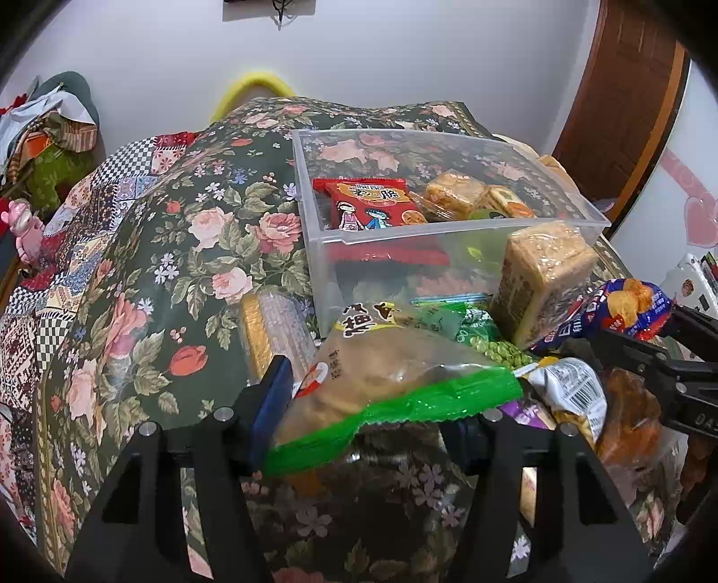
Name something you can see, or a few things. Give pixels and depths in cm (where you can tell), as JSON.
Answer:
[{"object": "clear plastic bin", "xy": [448, 228]}, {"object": "clear wafer pack", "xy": [273, 323]}, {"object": "red packet", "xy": [372, 206], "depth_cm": 20.5}, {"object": "barcoded silver packet", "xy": [570, 390], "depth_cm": 10.7}, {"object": "blue packet", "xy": [628, 309]}]

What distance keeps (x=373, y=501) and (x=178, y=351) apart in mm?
149

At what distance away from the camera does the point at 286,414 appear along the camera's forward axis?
83 mm

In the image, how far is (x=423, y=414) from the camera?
69mm

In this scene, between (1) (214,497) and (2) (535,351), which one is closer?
(1) (214,497)

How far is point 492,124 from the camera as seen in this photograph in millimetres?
1451

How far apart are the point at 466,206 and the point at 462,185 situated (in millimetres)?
36

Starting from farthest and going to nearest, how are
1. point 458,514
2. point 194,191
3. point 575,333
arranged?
point 194,191 → point 575,333 → point 458,514

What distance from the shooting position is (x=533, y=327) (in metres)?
0.135

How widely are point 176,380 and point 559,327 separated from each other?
25.0cm

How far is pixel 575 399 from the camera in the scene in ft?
0.333

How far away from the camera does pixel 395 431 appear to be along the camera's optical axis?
0.417 feet

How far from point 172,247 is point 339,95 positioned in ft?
4.341

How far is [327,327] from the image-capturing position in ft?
0.532

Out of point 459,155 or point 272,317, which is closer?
point 272,317

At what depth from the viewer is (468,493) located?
0.332ft

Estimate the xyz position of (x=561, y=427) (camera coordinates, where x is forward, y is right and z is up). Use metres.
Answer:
(0.060, 0.062, -0.043)

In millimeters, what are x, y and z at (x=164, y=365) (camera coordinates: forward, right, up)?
(143, -128, -50)
